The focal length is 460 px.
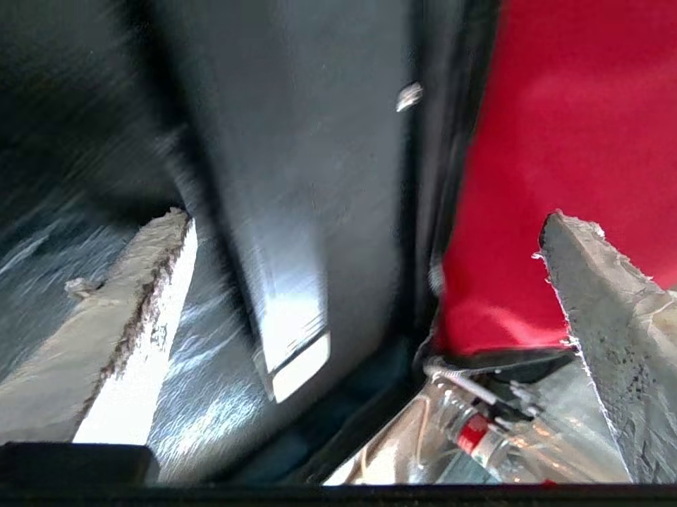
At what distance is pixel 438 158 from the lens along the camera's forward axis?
0.19 meters

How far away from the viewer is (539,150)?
20.0 cm

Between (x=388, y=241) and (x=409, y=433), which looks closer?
(x=388, y=241)

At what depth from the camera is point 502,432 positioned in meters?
0.64

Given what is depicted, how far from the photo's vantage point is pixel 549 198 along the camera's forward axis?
0.21 meters

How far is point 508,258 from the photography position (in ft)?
0.73

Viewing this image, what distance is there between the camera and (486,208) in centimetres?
21.5

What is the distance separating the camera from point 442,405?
761mm

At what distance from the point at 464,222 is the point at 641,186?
8.1cm

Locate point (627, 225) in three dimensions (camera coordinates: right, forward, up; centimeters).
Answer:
(13.4, 21.3, 1.3)

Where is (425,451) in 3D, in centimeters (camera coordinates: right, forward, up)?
(15.5, 81.6, -35.6)

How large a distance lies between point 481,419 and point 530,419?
12.3 cm

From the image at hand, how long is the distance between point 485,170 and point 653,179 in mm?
77

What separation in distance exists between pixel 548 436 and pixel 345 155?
0.55 meters

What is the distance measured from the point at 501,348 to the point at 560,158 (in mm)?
103

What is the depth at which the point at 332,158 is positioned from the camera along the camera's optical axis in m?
0.14

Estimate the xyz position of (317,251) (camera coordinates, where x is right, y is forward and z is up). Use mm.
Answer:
(-8, 164, 1)

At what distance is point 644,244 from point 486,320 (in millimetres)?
80

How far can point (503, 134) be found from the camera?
198mm

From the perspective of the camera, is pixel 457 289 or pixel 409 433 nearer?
pixel 457 289
